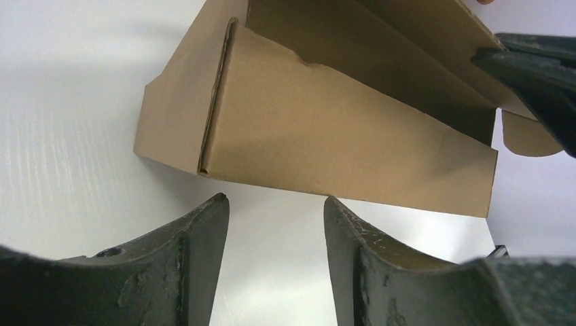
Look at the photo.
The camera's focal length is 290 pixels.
how far ahead of the gripper tips is the box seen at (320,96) along its axis
A: 9.5 centimeters
B: 4.8 centimeters
C: 2.4 centimeters
D: 1.2 centimeters
C
From the wrist camera, does the box show up left or right of the gripper?
A: left
B: right
B
